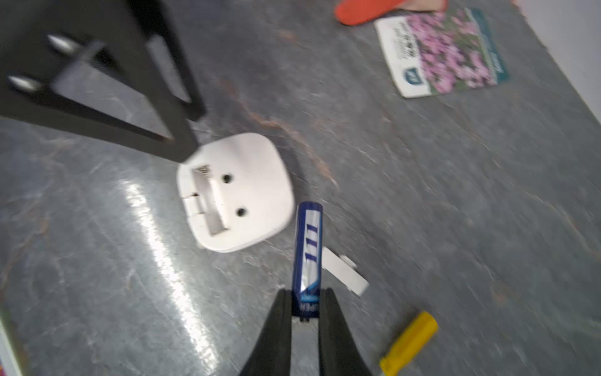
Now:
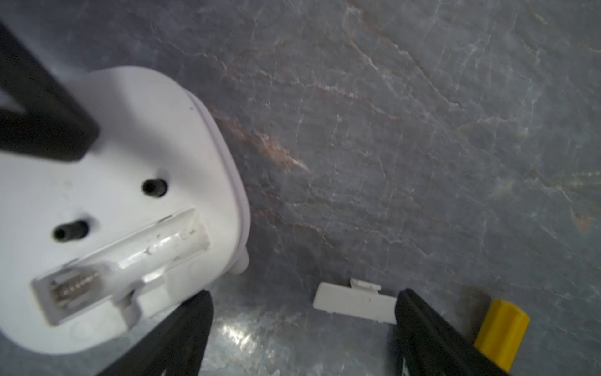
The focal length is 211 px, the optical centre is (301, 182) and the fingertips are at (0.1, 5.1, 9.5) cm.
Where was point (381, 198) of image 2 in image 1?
[371, 219]
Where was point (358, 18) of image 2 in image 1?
[388, 125]
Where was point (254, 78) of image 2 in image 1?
[327, 132]
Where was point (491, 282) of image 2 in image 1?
[424, 303]
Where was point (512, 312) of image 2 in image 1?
[428, 318]
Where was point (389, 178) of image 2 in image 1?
[379, 211]
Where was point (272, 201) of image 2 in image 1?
[313, 194]
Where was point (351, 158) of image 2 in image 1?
[362, 191]
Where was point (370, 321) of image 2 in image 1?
[343, 285]
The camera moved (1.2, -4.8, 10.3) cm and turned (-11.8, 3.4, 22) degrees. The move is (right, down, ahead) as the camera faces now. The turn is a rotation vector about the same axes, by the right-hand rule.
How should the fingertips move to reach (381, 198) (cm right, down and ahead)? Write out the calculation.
In image 1: (371, 219)
Lens distortion: small
With the camera's turn undone = (371, 219) rotated by (11.8, -3.4, -22) degrees = (358, 150)
Shift in y = 150 - 198 = -48 px
Pixels from centre = 150 - 182 = -32 px
Depth = (focal length * move down - pixels from centre * move ahead) / shift = (211 * (-4.8) - (-32) * 10.3) / (-48) = (-1012.8 - (-329.6)) / (-48) = -683.2 / (-48) = 14.2 cm
Right of the camera = (x - centre x) * depth / focal length = (381 - 301) * 14.2 / 211 = 5.4 cm
Down from the camera = (y - centre y) * depth / focal length = (198 - 182) * 14.2 / 211 = 1.1 cm
Offset = (right, down, depth) - fingertips = (5.4, 1.1, 14.2) - (0.1, 5.1, 9.5) = (5.3, -4.0, 4.7) cm
Between the fingers? no
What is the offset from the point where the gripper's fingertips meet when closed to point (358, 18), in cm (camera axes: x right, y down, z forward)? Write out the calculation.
In image 1: (388, 125)
Lens distortion: small, but non-square pixels can throw off triangulation
Estimated depth ~ 13.9 cm
Right of the camera ~ 3.8 cm
Down from the camera ~ -10.1 cm
Offset = (right, down, depth) - fingertips = (3.8, -10.1, 13.9) - (0.1, 5.1, 9.5) = (3.7, -15.2, 4.4) cm
Between the fingers? no
